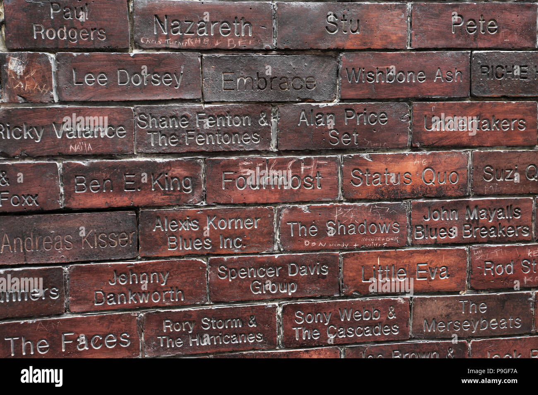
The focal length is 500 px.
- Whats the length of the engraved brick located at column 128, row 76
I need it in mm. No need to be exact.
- 213 millimeters
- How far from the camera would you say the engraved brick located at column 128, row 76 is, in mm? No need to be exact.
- 751 millimeters
